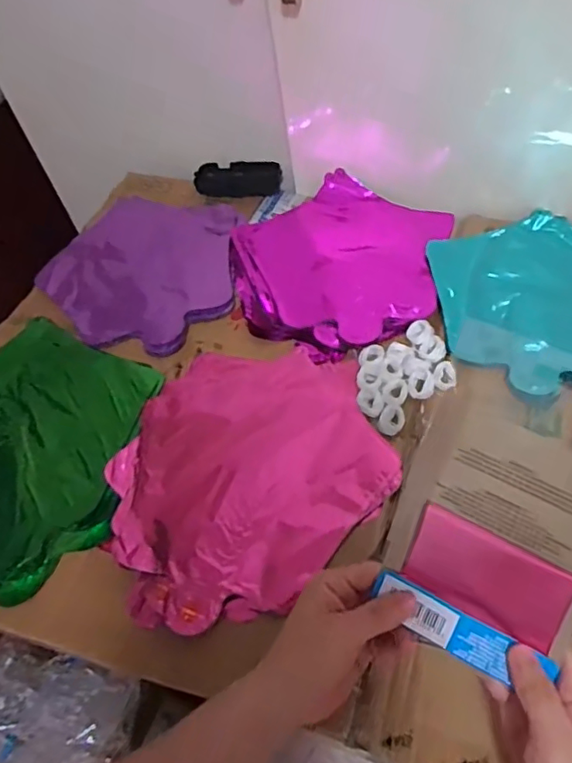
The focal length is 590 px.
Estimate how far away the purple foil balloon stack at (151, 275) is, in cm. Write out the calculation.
Edges: (35, 278), (232, 278)
True span ≈ 22.1 cm
Span in the image = 232 - 35 = 197 px
Depth = focal length * true span / span in the image = 590 * 22.1 / 197 = 66.2 cm
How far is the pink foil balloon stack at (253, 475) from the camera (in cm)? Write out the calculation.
Edges: (105, 481), (401, 481)
True span ≈ 25.5 cm
Span in the image = 401 - 105 = 296 px
Depth = focal length * true span / span in the image = 590 * 25.5 / 296 = 50.8 cm
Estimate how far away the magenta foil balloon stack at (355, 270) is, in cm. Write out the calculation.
Edges: (230, 236), (450, 236)
True span ≈ 24.8 cm
Span in the image = 450 - 230 = 220 px
Depth = focal length * true span / span in the image = 590 * 24.8 / 220 = 66.5 cm
